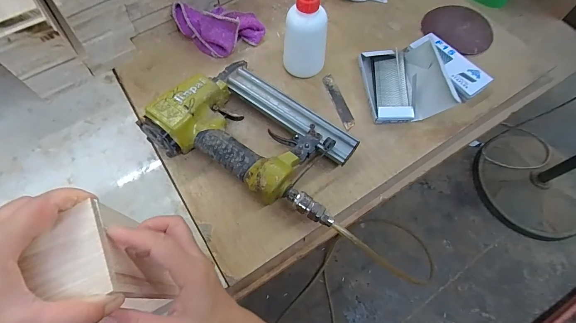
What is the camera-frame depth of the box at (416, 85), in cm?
44.1
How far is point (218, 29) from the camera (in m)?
0.445
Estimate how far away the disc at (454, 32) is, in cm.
50.7
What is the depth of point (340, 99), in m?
0.440
